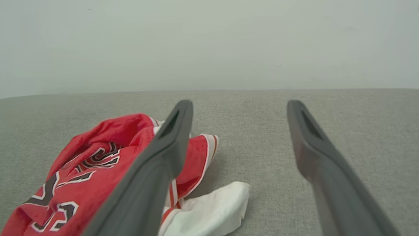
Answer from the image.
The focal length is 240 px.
Depth check: which is nearer the camera, pixel (169,98) or pixel (292,80)?

pixel (169,98)

distance from pixel (105,193) to pixel (292,80)?

around 54 centimeters

Pixel (71,14) vs pixel (87,195): is the first one nearer the camera?

no

If I'm looking through this camera, how far away is pixel (105,193)?

around 20 centimeters

